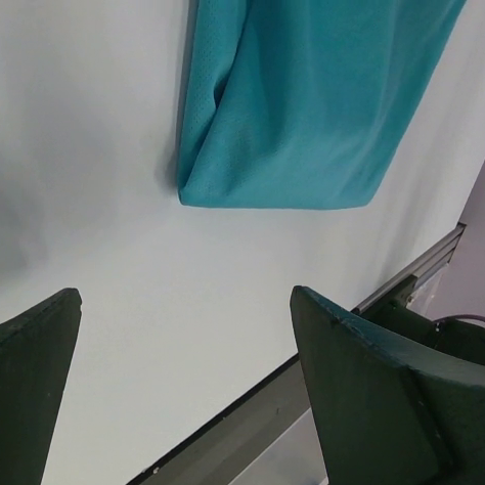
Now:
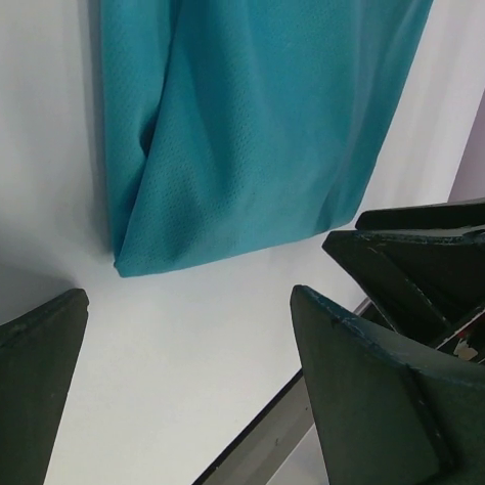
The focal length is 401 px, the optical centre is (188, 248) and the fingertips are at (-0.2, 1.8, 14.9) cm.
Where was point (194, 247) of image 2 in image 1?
[244, 186]
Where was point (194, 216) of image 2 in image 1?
[248, 159]
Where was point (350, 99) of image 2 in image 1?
[377, 89]
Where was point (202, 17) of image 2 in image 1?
[271, 3]
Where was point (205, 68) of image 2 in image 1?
[269, 43]
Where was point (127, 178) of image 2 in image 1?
[199, 124]
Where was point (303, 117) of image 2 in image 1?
[339, 94]
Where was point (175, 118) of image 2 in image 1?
[242, 79]
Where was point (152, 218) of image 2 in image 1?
[214, 157]
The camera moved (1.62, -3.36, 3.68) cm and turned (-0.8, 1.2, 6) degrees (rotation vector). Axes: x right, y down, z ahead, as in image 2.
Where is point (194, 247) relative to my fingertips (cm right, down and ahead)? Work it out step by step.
In image 1: (244, 186)
Lens distortion: small
With the camera's turn undone = (244, 186) rotated by (0.8, -1.2, -6) degrees = (229, 175)
Shift in y = 175 − 247 = -72 px
Pixels from centre = 175 − 248 = -73 px
Depth = (focal length × move down − pixels from centre × move ahead) / shift = (401 × (-3.36) − (-73) × 3.68) / (-72) = (-1347.36 − (-268.64)) / (-72) = -1078.72 / (-72) = 15.0 cm
Right of the camera = (x − centre x) × depth / focal length = (194 − 188) × 15.0 / 401 = 0.2 cm
Down from the camera = (y − centre y) × depth / focal length = (247 − 248) × 15.0 / 401 = 0.0 cm
From the fingertips = (right, down, depth) − fingertips = (0.2, 0.0, 15.0) − (-0.2, 1.8, 14.9) = (0.4, -1.8, 0.1) cm
Between the fingers? maybe
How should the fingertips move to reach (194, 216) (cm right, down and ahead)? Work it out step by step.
In image 1: (248, 159)
Lens distortion: small
With the camera's turn undone = (248, 159) rotated by (0.8, -1.2, -6) degrees = (230, 148)
Shift in y = 148 − 216 = -68 px
Pixels from centre = 148 − 248 = -100 px
Depth = (focal length × move down − pixels from centre × move ahead) / shift = (401 × (-3.36) − (-100) × 3.68) / (-68) = (-1347.36 − (-368)) / (-68) = -979.36 / (-68) = 14.4 cm
Right of the camera = (x − centre x) × depth / focal length = (194 − 188) × 14.4 / 401 = 0.2 cm
Down from the camera = (y − centre y) × depth / focal length = (216 − 248) × 14.4 / 401 = -1.1 cm
From the fingertips = (right, down, depth) − fingertips = (0.2, -1.1, 14.4) − (-0.2, 1.8, 14.9) = (0.4, -2.9, -0.5) cm
Between the fingers? no
